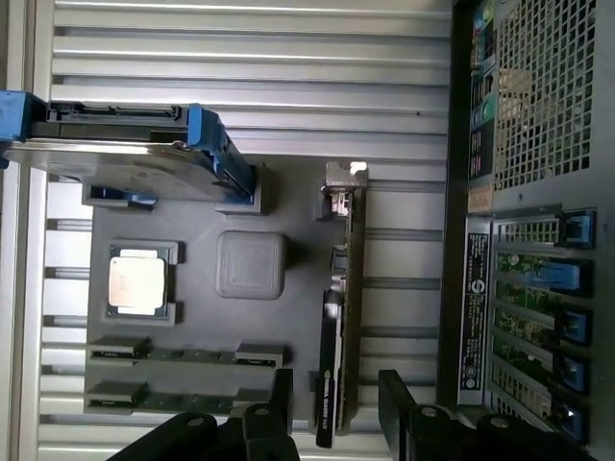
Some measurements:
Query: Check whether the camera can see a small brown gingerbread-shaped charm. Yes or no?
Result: no
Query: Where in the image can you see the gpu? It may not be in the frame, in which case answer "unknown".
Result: <343, 287>
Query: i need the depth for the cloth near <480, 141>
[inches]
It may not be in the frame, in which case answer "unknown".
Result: unknown
